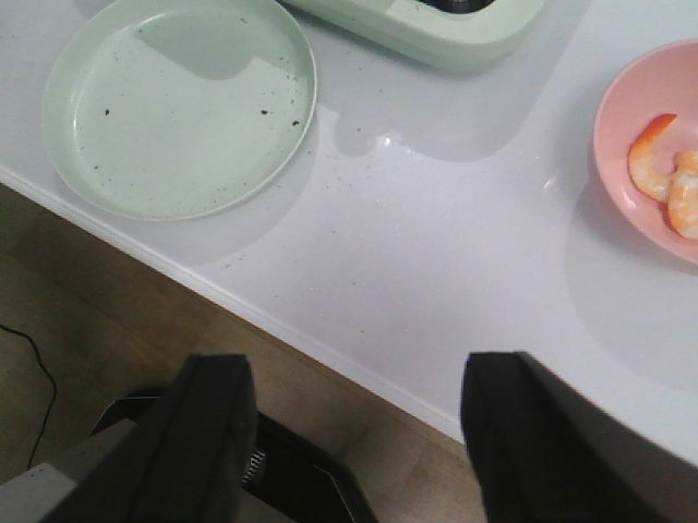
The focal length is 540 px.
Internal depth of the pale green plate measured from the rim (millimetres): 15mm
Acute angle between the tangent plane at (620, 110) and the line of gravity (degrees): 24 degrees
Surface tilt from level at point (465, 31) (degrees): 6 degrees
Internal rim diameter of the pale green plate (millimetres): 183mm
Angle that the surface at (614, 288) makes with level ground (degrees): 0 degrees
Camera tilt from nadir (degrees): 17 degrees
